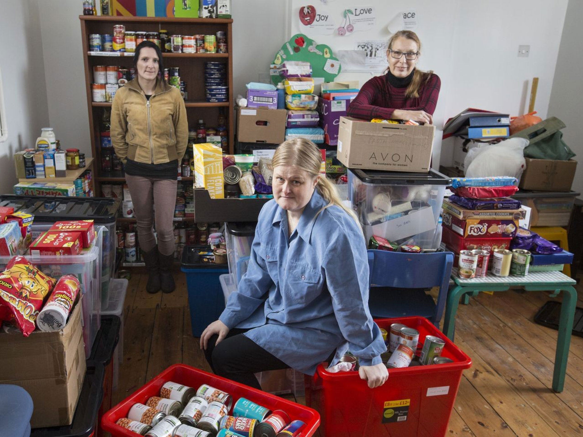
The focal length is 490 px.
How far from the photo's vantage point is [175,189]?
333 cm

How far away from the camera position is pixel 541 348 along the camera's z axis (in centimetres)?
280

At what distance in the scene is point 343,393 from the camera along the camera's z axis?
5.54ft

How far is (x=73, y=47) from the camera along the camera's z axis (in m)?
3.69

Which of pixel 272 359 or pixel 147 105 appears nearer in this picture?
pixel 272 359

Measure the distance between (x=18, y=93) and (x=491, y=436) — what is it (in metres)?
3.27

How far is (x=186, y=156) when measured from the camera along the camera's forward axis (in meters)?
3.69

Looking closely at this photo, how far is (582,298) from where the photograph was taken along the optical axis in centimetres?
351

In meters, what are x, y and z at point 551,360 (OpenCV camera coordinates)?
(1.41, 0.77, 2.69)

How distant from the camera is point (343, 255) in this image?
1.61 m

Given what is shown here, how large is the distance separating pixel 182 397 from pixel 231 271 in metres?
0.77

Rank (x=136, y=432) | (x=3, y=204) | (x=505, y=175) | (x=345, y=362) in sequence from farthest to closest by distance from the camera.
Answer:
1. (x=505, y=175)
2. (x=3, y=204)
3. (x=345, y=362)
4. (x=136, y=432)

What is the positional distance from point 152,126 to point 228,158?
1.19m

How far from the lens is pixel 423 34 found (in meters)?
3.84

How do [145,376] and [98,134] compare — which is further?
[98,134]

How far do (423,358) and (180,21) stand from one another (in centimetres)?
275

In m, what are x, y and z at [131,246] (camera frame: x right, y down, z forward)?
(-1.20, 0.21, 3.70)

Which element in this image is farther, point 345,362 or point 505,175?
point 505,175

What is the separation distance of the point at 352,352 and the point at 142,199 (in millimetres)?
2088

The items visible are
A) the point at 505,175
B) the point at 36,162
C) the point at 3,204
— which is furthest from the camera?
the point at 505,175

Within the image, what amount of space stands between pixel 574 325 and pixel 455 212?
1402 millimetres

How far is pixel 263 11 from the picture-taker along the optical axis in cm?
384

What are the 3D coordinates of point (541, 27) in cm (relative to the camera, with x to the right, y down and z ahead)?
(206, -157, 408)
